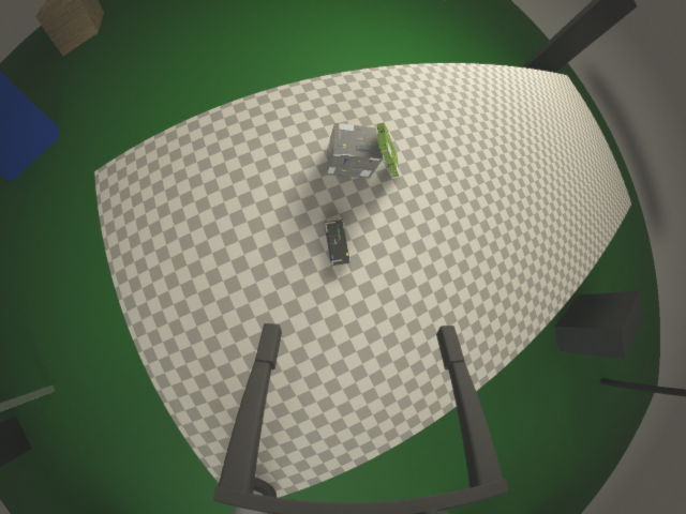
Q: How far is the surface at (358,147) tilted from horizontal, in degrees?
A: 0
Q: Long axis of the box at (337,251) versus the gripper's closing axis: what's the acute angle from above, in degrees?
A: 79
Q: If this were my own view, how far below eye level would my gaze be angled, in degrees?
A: 76
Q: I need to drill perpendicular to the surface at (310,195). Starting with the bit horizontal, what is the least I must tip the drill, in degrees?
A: 90
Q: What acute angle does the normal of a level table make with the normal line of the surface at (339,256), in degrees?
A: 0
